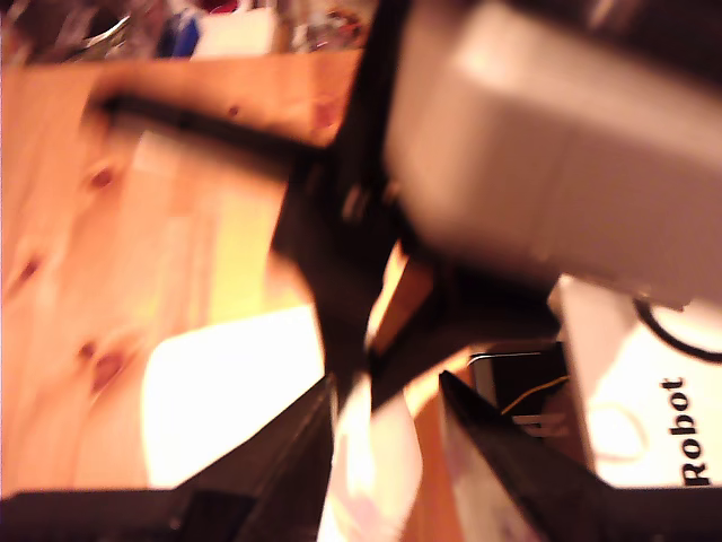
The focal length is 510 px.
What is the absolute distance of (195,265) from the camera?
0.477m

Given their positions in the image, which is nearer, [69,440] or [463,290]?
[463,290]

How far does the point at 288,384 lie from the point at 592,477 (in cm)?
37.0

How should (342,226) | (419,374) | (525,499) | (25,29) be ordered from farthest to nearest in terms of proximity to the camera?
(25,29) → (419,374) → (342,226) → (525,499)

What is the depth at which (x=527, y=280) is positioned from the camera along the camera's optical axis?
0.134 metres

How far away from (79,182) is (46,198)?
34 mm

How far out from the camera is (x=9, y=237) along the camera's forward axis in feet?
1.607

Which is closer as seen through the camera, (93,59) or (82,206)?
(82,206)

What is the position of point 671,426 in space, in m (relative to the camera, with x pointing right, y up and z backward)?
(0.238, -0.116, -0.410)

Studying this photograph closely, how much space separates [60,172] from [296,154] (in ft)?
1.609

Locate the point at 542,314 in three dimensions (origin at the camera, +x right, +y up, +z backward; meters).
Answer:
(0.043, -0.008, -0.129)

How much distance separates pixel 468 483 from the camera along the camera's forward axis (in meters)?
0.104

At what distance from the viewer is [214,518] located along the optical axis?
0.205ft

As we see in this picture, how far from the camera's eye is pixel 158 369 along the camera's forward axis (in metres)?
0.438

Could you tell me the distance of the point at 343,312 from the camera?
14.0 centimetres

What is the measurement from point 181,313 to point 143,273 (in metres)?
0.056

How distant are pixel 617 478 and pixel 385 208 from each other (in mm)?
374

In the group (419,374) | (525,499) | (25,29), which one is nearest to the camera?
(525,499)

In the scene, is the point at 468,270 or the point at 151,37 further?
the point at 151,37

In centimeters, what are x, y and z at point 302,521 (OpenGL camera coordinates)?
(-1.4, -4.6, -9.9)

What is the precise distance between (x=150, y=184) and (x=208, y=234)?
0.280 feet

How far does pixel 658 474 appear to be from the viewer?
39.6 centimetres

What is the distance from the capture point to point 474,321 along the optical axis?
13.0cm
